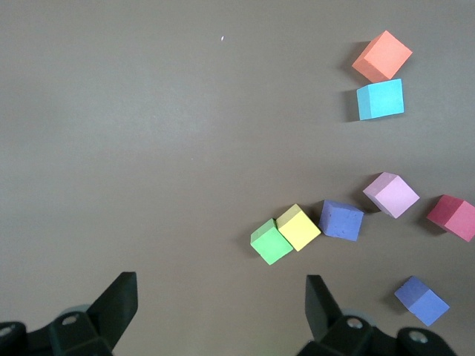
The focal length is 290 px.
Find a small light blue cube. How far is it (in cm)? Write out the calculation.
Position in the image: (380, 99)
Opposite edges: (377, 83), (383, 115)
Apparent span = √((383 − 377)² + (115 − 83)²) = 33 px
True span ≈ 5.9 cm
Distance from the camera = focal length × true span ÷ apparent span = 290 × 5.9 ÷ 33 = 51.8 cm
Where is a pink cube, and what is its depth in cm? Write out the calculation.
Position in the image: (391, 194)
Opposite edges: (376, 179), (405, 209)
Apparent span = √((405 − 376)² + (209 − 179)²) = 42 px
True span ≈ 8.0 cm
Distance from the camera = focal length × true span ÷ apparent span = 290 × 8.0 ÷ 42 = 55.2 cm
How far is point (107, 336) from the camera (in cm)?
12.0
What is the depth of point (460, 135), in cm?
57.9
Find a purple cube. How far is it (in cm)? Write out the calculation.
Position in the image: (414, 294)
Opposite edges: (411, 312), (431, 290)
Apparent span = √((431 − 411)² + (312 − 290)²) = 30 px
True span ≈ 5.9 cm
Distance from the camera = focal length × true span ÷ apparent span = 290 × 5.9 ÷ 30 = 57.0 cm
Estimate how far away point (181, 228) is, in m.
0.627
